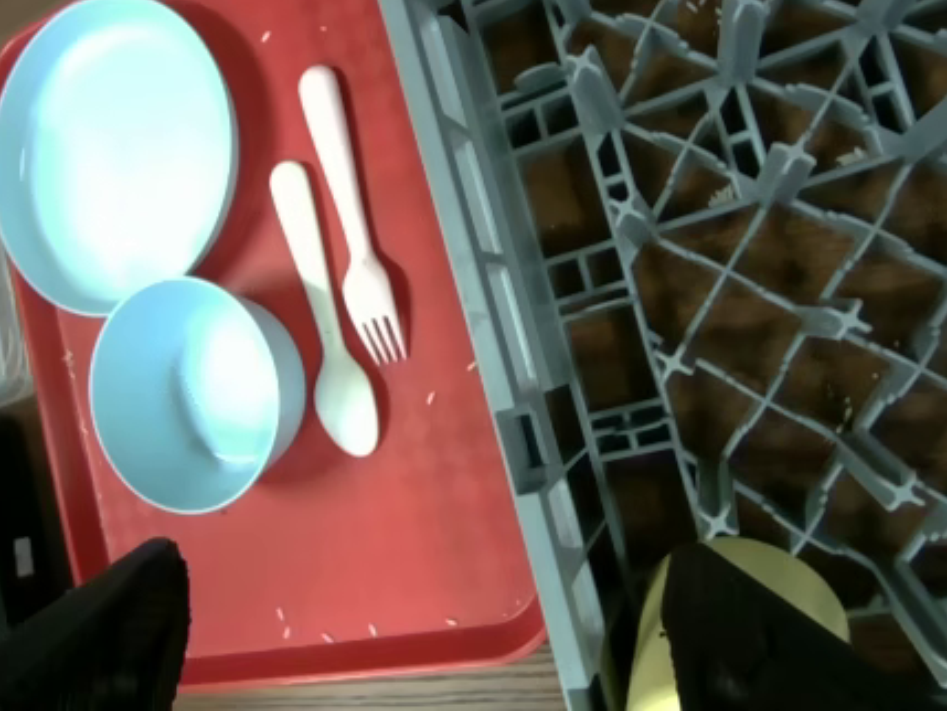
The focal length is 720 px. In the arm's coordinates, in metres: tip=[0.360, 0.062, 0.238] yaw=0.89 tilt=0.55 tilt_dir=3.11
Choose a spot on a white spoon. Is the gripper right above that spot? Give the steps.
White spoon: at (345, 400)
Spot straight below the gripper: (613, 394)
Gap right in the image ≈ -0.133 m
Gap up in the image ≈ -0.010 m
Image right, in the arm's axes = (cos(yaw), sin(yaw)) = (cos(0.89), sin(0.89)) = (0.629, 0.777)
Image up, in the arm's axes = (-sin(yaw), cos(yaw)) = (-0.777, 0.629)
Move = gap right × image right + gap up × image up = -0.133 × (0.629, 0.777) + (-0.010) × (-0.777, 0.629) = (-0.076, -0.110) m
Goal = tip + move = (0.360, 0.062) + (-0.076, -0.110) = (0.284, -0.048) m
Length of the move = √((-0.076)² + (-0.110)²) = 0.134 m
Lined up (within 0.02 m)? 0.134 ≥ 0.02, so no
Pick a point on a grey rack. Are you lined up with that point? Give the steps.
Grey rack: at (806, 354)
Spot straight below the gripper: (613, 394)
Gap right in the image ≈ 0.079 m
Gap up in the image ≈ 0.020 m
Image right, in the arm's axes = (cos(yaw), sin(yaw)) = (cos(0.89), sin(0.89)) = (0.629, 0.777)
Image up, in the arm's axes = (-sin(yaw), cos(yaw)) = (-0.777, 0.629)
Move = gap right × image right + gap up × image up = 0.079 × (0.629, 0.777) + 0.020 × (-0.777, 0.629) = (0.034, 0.074) m
Goal = tip + move = (0.360, 0.062) + (0.034, 0.074) = (0.394, 0.136) m
Length of the move = √(0.034² + 0.074²) = 0.081 m
Lined up (within 0.02 m)? 0.081 ≥ 0.02, so no
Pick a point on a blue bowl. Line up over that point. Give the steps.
Blue bowl: at (197, 389)
Spot straight below the gripper: (613, 394)
Gap right in the image ≈ -0.228 m
Gap up in the image ≈ -0.009 m
Image right, in the arm's axes = (cos(yaw), sin(yaw)) = (cos(0.89), sin(0.89)) = (0.629, 0.777)
Image up, in the arm's axes = (-sin(yaw), cos(yaw)) = (-0.777, 0.629)
Move = gap right × image right + gap up × image up = -0.228 × (0.629, 0.777) + (-0.009) × (-0.777, 0.629) = (-0.136, -0.183) m
Goal = tip + move = (0.360, 0.062) + (-0.136, -0.183) = (0.224, -0.121) m
Length of the move = √((-0.136)² + (-0.183)²) = 0.228 m
Lined up before the move (within 0.02 m)? 0.228 ≥ 0.02, so no
